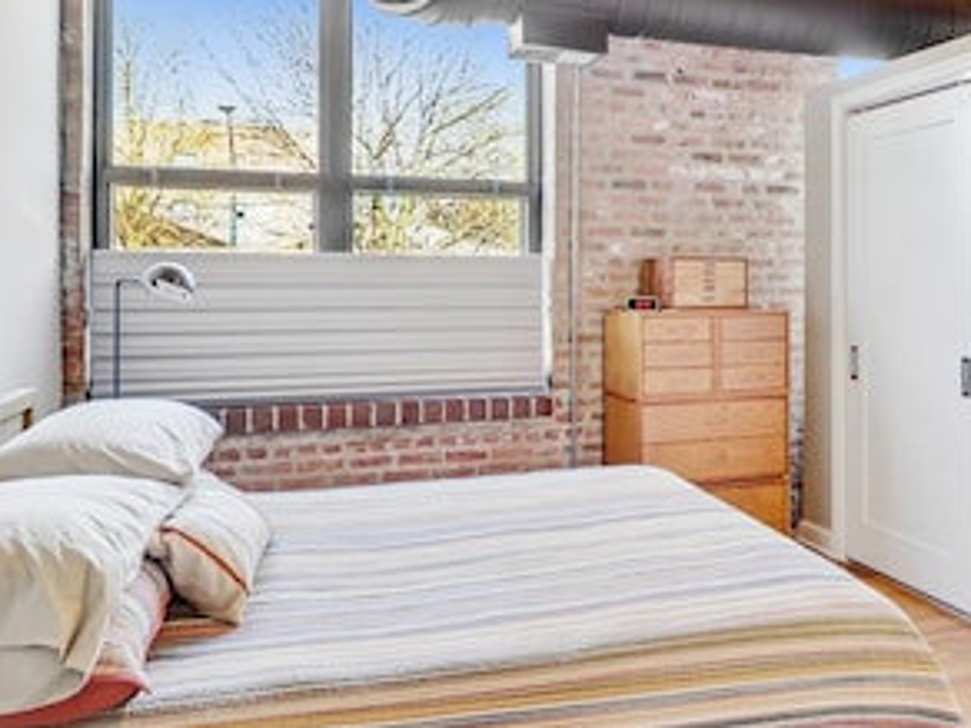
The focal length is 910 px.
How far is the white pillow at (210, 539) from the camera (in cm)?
164.2
